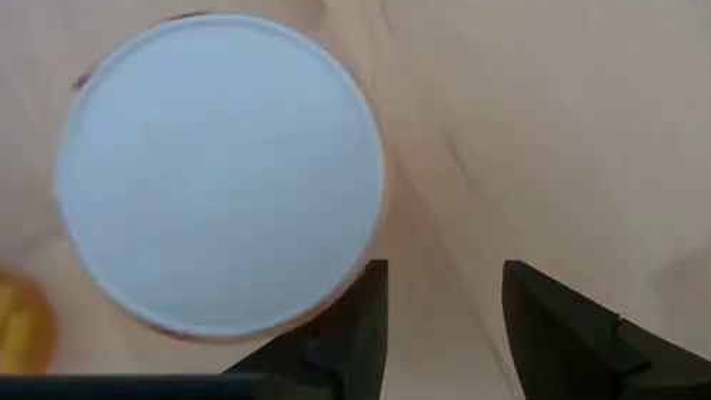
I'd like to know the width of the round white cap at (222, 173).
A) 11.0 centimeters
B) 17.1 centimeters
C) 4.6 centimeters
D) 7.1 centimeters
C
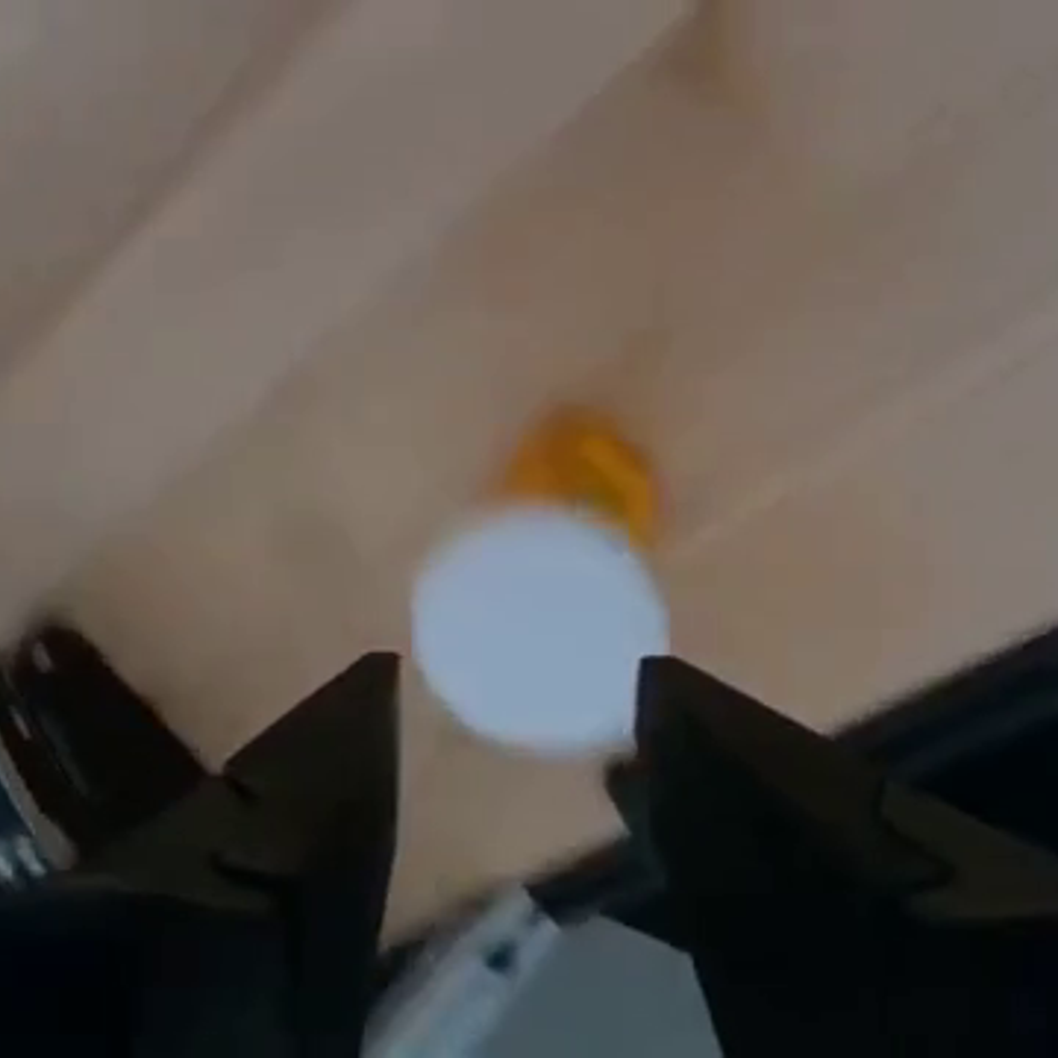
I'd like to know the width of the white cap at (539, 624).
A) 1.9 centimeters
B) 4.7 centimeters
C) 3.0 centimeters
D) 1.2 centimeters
B
